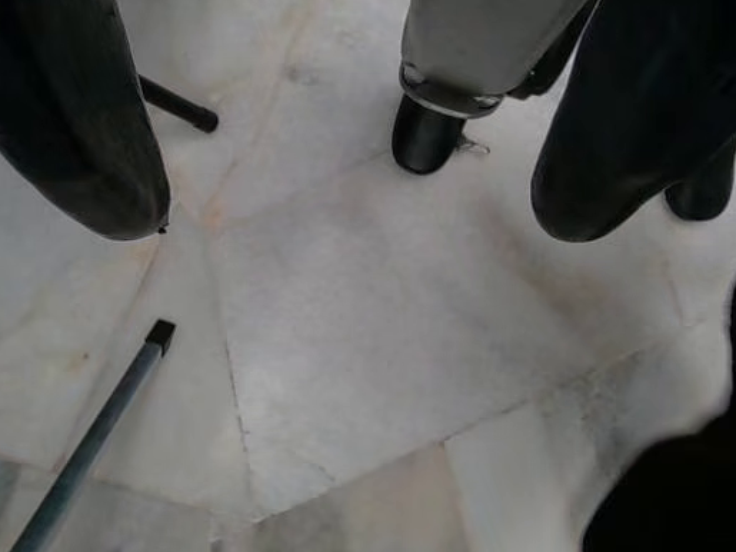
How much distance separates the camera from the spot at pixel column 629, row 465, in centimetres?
The spot at pixel column 629, row 465 sits about 65.0 cm away.
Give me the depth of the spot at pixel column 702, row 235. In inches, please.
Around 25.1 in.
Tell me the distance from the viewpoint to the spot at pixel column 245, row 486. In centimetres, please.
Close to 64.2 cm.
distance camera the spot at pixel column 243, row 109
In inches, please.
Maybe 24.5 in.
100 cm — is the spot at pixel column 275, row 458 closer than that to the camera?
yes
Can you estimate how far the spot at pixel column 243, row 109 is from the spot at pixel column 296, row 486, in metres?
Somewhere around 0.425 m.
